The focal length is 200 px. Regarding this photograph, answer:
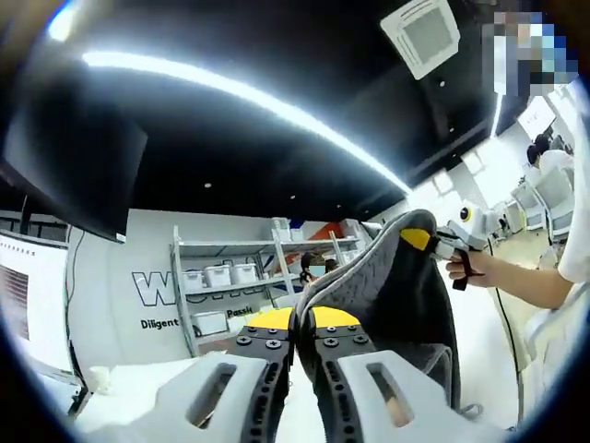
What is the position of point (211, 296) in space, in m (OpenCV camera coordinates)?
(-1.246, 1.084, 2.444)

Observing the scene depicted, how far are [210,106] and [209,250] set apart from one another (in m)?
1.77

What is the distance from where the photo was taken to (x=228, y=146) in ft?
6.96

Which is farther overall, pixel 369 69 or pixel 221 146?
pixel 221 146

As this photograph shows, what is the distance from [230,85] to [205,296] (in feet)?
8.43

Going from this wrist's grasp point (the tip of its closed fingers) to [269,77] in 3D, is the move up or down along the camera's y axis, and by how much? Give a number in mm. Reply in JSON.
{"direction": "up", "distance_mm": 1429}

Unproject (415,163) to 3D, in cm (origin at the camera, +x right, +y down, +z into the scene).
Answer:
(265.9, -129.9, 372.6)

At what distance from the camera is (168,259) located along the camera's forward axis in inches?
88.01

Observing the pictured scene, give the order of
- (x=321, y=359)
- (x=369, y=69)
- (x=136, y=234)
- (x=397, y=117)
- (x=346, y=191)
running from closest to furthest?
(x=321, y=359) < (x=369, y=69) < (x=136, y=234) < (x=397, y=117) < (x=346, y=191)

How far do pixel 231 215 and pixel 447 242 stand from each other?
3.41 meters

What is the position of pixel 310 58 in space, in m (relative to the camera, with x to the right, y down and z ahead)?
(0.112, -1.548, 1.379)

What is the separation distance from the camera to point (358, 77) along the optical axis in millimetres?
1675

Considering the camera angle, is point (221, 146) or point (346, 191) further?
point (346, 191)

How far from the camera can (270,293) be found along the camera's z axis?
10.119 ft

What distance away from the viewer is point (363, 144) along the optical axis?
9.179 feet

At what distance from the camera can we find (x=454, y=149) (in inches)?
137.02

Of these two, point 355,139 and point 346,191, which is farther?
point 346,191

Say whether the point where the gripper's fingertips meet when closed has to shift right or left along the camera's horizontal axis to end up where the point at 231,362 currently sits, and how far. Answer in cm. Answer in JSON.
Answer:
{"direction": "left", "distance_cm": 1.9}

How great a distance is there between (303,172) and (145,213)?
101.59 inches

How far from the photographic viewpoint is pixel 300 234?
348.6 centimetres

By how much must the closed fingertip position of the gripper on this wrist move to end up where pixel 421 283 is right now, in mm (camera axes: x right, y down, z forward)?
(179, 39, 104)

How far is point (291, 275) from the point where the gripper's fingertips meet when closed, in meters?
2.81

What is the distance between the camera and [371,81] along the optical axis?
68.52 inches

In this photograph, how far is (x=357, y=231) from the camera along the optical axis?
193.50 inches

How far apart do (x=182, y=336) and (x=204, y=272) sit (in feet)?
3.27

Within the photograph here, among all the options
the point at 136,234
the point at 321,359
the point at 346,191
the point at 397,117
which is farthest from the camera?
the point at 346,191

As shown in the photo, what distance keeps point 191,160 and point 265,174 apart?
1124 mm
